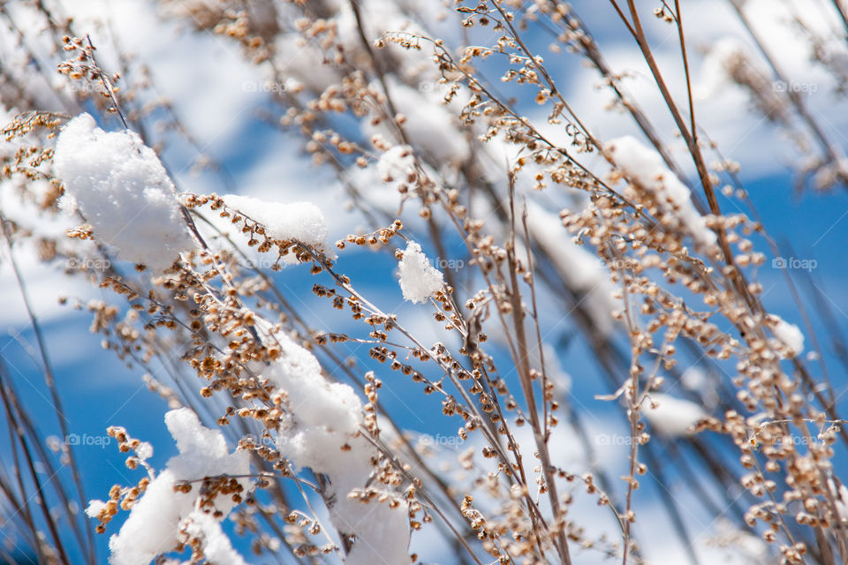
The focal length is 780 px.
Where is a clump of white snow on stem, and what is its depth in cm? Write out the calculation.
Position in the image: (120, 193)
Opposite edges: (65, 124), (175, 259)
Size in pixels = sqrt((175 - 65)**2 + (259 - 124)**2) = 174 px
Real size ~ 6.0 cm
Depth = focal length * real size / size in pixels = 780 * 6.0 / 174 = 26.9 cm
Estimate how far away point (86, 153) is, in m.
0.27
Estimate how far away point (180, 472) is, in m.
0.27
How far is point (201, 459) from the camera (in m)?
0.28
